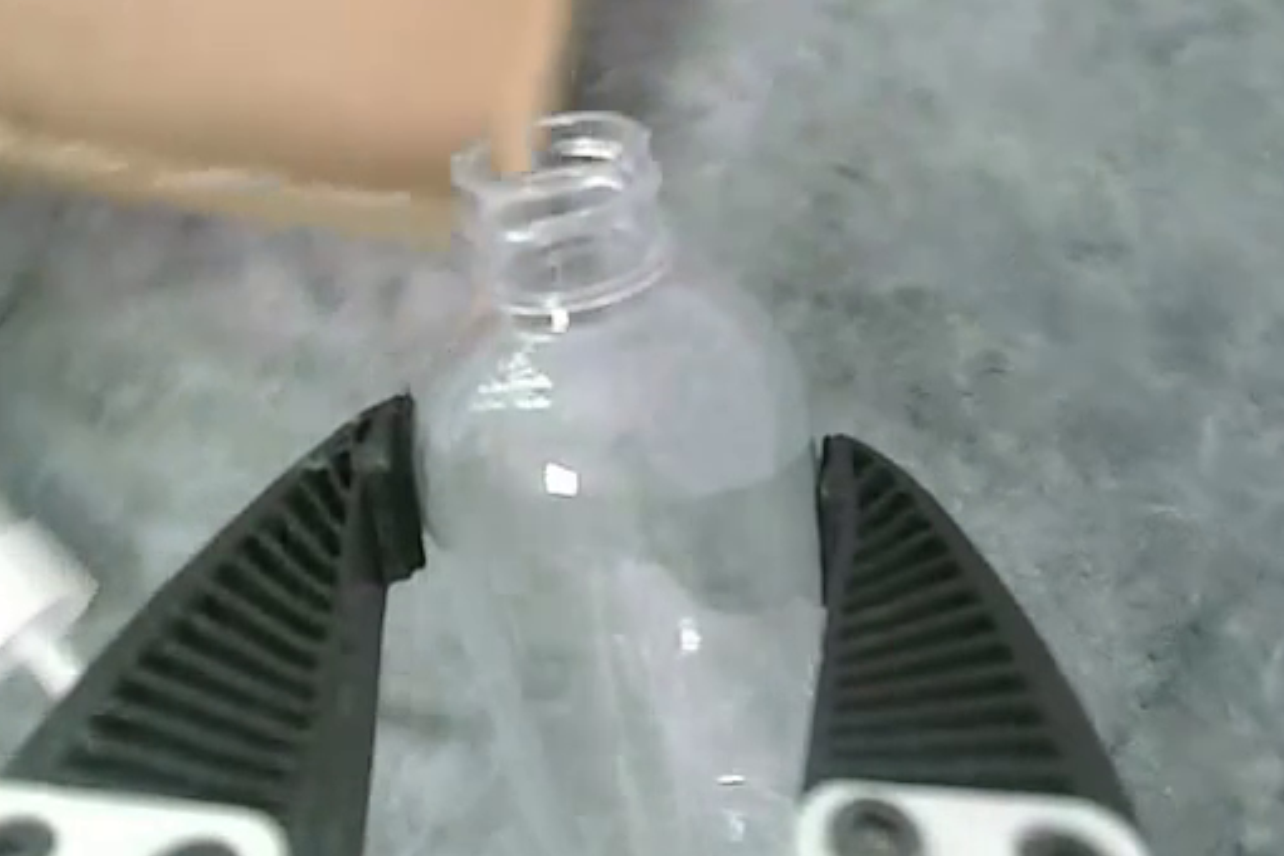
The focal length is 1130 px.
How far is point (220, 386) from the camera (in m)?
0.229
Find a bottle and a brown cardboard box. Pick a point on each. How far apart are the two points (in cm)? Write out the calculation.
Bottle: pixel (618, 484), depth ≈ 12.4 cm
Brown cardboard box: pixel (122, 44), depth ≈ 24.9 cm
Offset in the image plane ≈ 12.9 cm
Depth offset = 24.9 − 12.4 = 12.5 cm
Straight-line distance = √(offset in the image plane² + depth offset²) = √(12.9² + 12.5²) = 18.0 cm
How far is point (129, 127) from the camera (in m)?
0.247
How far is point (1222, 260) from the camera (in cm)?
23.2
